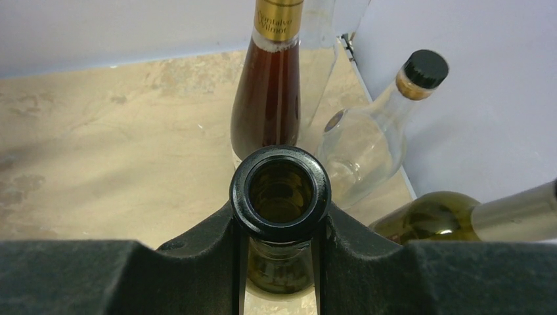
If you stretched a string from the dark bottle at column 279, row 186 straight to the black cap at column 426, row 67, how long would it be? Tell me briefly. Roughly 14.1 cm.
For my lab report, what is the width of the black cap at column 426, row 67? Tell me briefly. Maybe 2.7 cm.
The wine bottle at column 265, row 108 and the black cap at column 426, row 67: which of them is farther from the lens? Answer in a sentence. The wine bottle, it's more distant.
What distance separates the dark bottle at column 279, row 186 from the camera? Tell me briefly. Roughly 12.4 cm.
